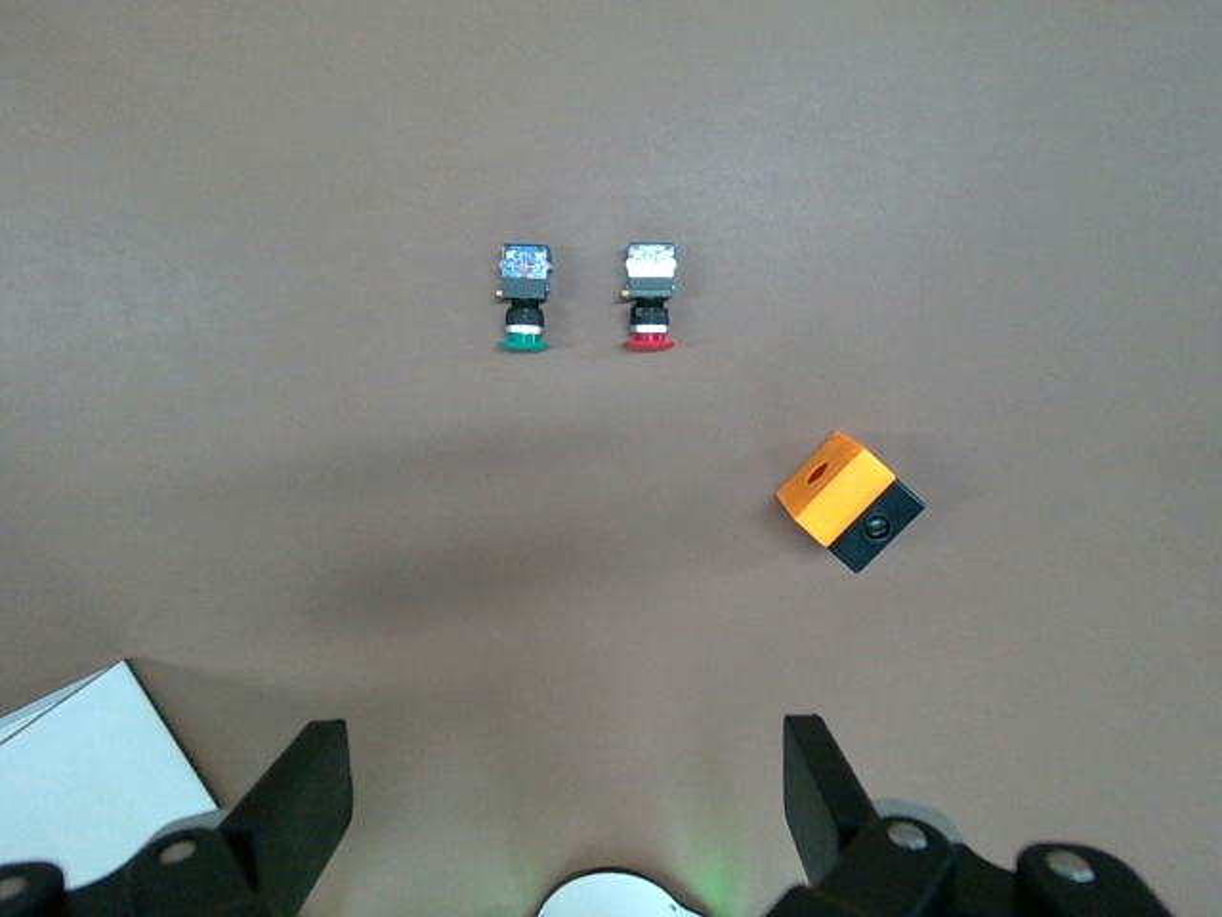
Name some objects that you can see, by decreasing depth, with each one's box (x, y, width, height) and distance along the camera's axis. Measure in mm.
white box: [0, 661, 216, 227], 571 mm
orange and black block: [777, 432, 147, 141], 527 mm

